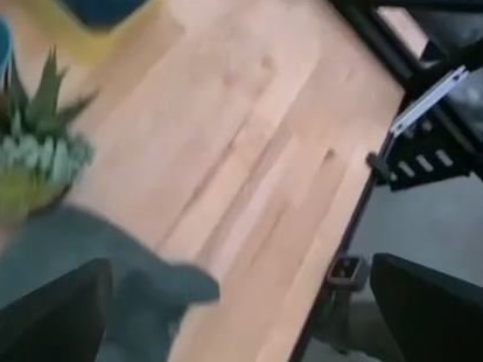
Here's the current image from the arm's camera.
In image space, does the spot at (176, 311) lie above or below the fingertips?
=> The spot at (176, 311) appears below the fingertips in the image.
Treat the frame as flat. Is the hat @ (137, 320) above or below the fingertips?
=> The hat @ (137, 320) appears below the fingertips in the frame.
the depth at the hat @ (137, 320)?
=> From the viewpoint of this photo, the hat @ (137, 320) is 38.4 cm away.
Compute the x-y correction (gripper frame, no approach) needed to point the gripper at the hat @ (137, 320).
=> The in-plane displacement between the gripper axis and the hat @ (137, 320) amounts to 7.8 cm to the left and 18.8 cm down.
